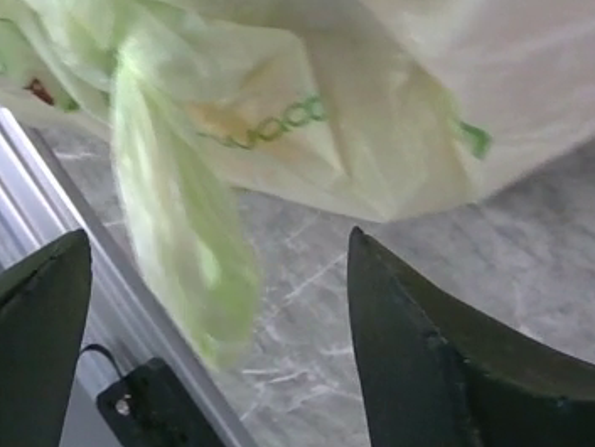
pixel 543,329 compared to pixel 182,373, nearer: Pixel 543,329.
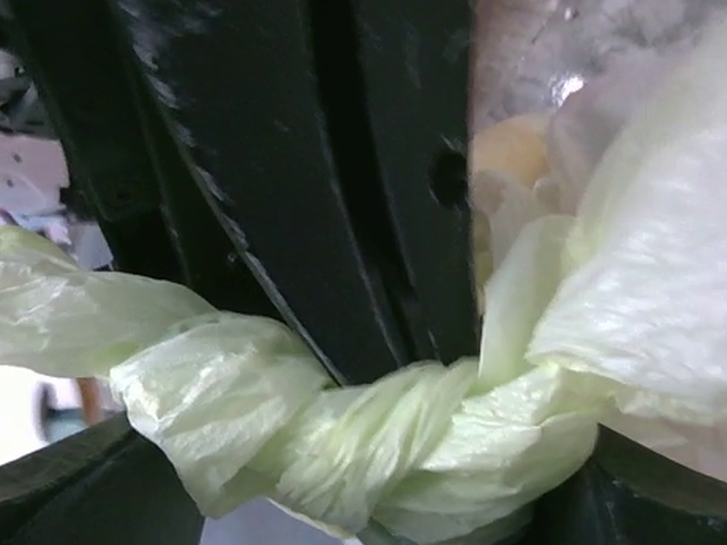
pixel 422,523 compared to pixel 587,16, nearer: Pixel 422,523.
